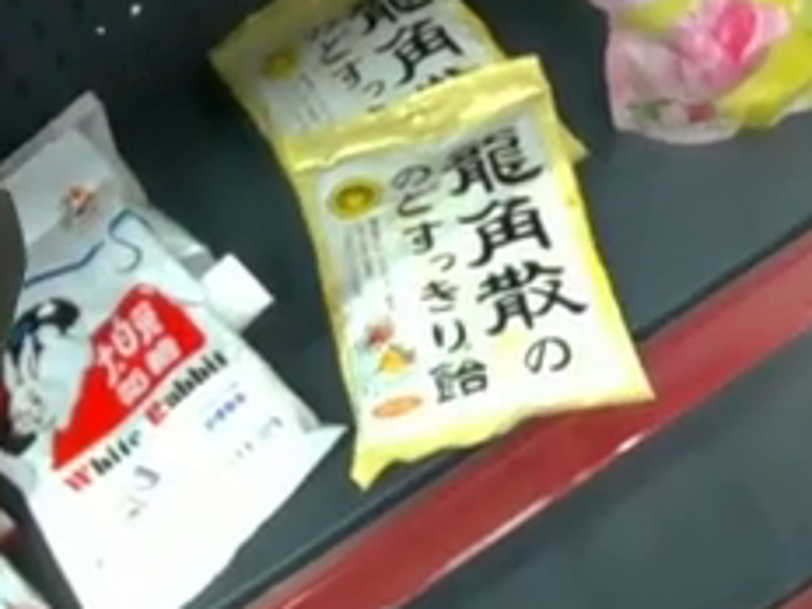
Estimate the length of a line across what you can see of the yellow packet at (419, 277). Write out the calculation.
Actual size ≈ 11.9 cm
Edges: (330, 305), (584, 226)
Size in pixels = √((584 − 330)² + (305 − 226)²) = 266 px
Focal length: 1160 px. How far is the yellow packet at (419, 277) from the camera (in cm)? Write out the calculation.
Depth = focal length × actual size / size in pixels = 1160 × 11.9 / 266 = 51.9 cm
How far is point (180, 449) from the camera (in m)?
0.50
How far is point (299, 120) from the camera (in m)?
0.59
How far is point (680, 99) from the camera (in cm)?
52.8
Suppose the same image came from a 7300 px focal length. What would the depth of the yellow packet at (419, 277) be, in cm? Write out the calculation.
Depth = focal length × actual size / size in pixels = 7300 × 11.9 / 266 = 326.6 cm
